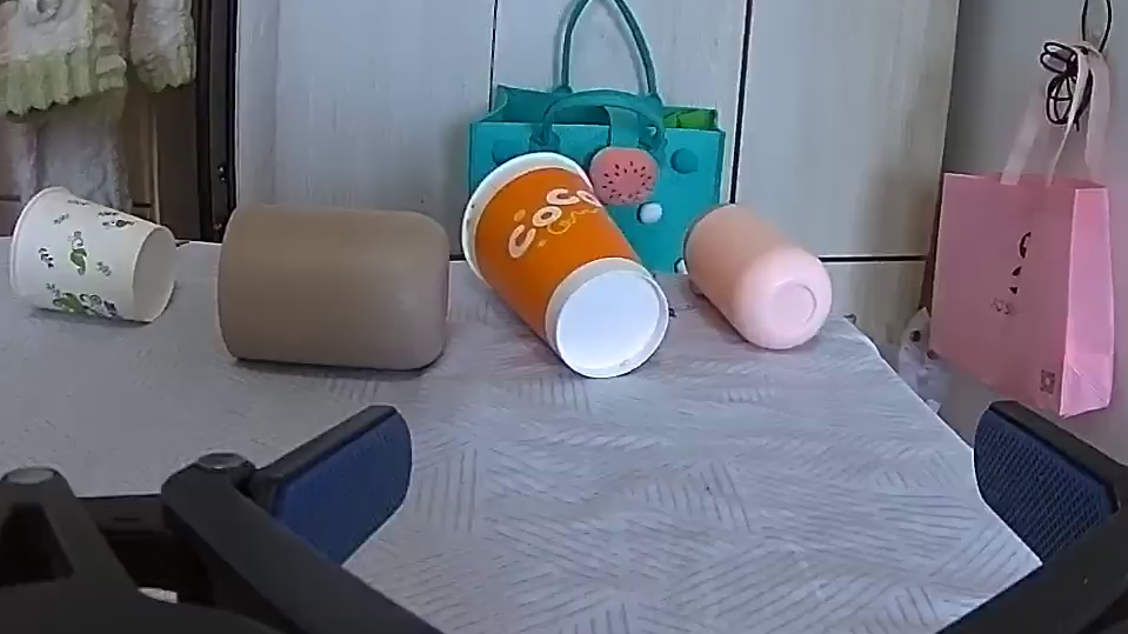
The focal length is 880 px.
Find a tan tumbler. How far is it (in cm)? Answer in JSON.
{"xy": [315, 284], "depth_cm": 36.7}
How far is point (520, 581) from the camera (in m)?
0.260
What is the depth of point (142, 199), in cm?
113.0
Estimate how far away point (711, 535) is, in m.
0.300
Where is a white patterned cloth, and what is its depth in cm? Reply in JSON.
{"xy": [721, 501], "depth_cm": 32.3}
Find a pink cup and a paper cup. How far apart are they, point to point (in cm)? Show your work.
Pink cup: at (767, 284), depth ≈ 46.6 cm
Paper cup: at (545, 240), depth ≈ 44.3 cm
Offset in the image plane ≈ 11.7 cm
Depth offset = 46.6 - 44.3 = 2.3 cm
Straight-line distance = √(offset in the image plane² + depth offset²) = √(11.7² + 2.3²) = 11.9 cm
